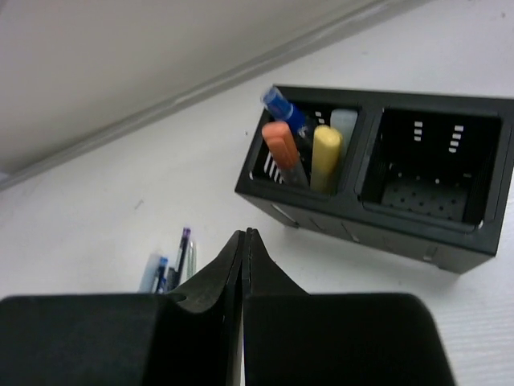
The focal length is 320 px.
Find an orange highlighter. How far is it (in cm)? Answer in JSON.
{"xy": [277, 136], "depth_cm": 25.9}
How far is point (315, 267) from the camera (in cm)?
35.4
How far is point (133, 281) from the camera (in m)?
0.450
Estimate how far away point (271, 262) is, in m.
0.101
